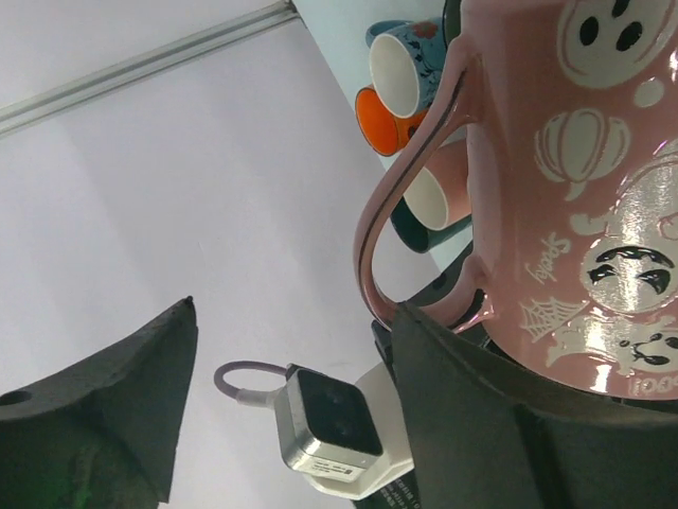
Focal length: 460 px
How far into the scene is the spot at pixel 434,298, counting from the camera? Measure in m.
0.222 meters

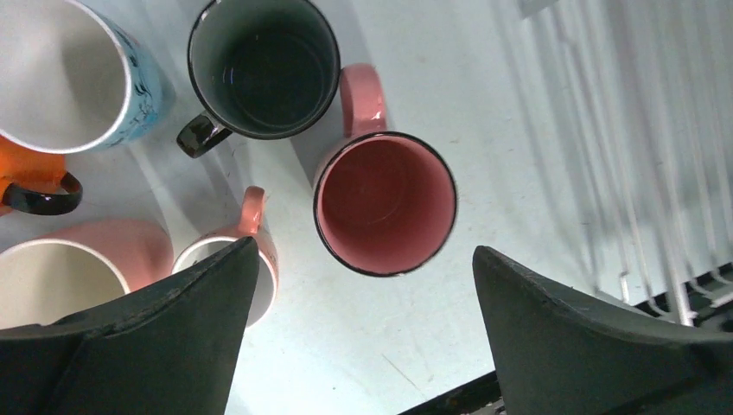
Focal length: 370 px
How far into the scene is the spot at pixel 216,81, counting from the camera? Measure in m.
0.260 meters

